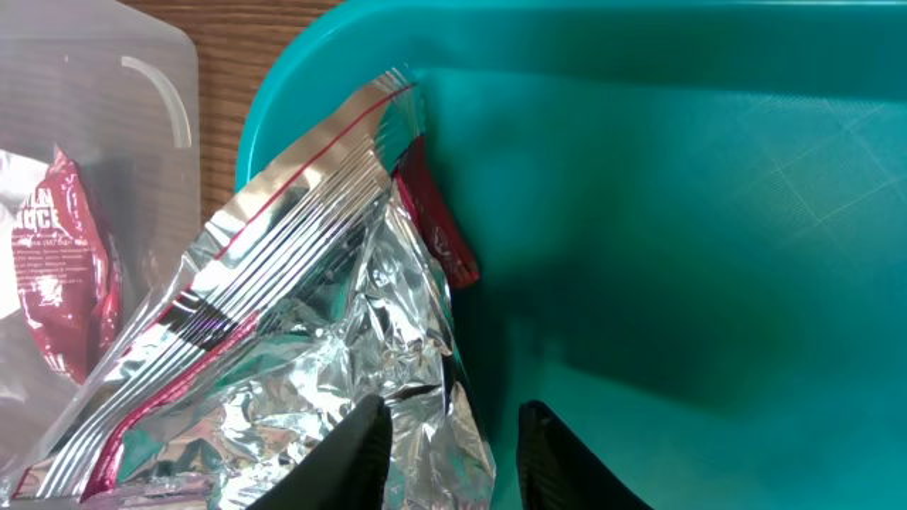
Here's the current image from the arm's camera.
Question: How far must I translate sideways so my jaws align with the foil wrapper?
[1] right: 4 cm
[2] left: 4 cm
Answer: 2

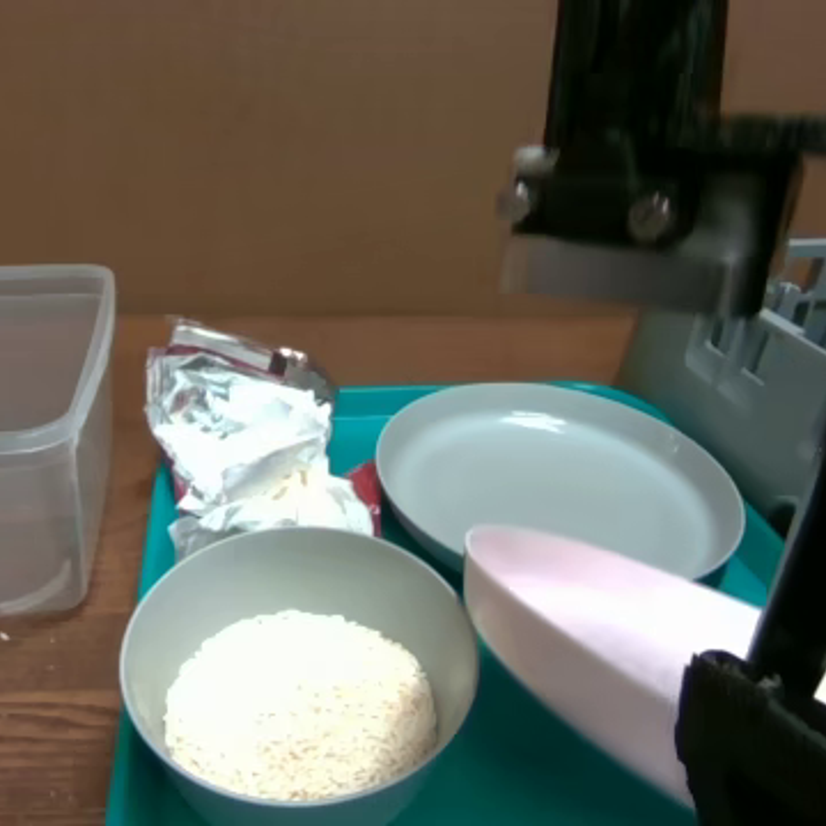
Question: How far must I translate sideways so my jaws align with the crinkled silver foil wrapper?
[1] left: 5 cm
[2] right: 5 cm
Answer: 1

